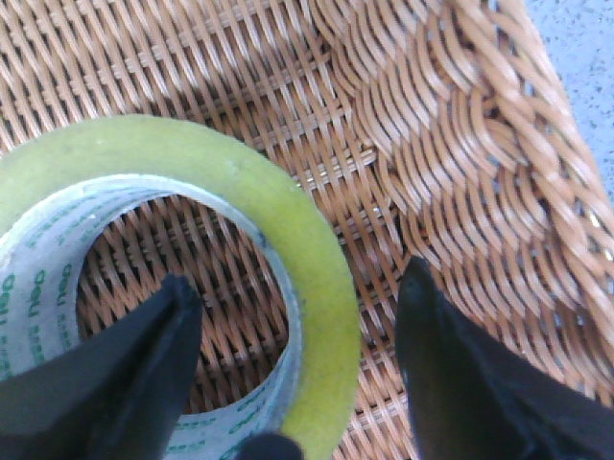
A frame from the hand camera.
Query: Give a pixel on the tape, and its distance along the optical axis in centimetres. It may not be in the frame, in which case answer "None".
Result: (38, 287), 14.1 centimeters
Query: Can you tell how far the surface at (102, 367) is from the camera?
Result: ~7.5 centimeters
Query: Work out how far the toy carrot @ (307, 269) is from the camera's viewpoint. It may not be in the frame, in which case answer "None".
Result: None
Query: Which object, the surface at (322, 272) or the surface at (73, 382), has more distance to the camera?
Result: The surface at (322, 272)
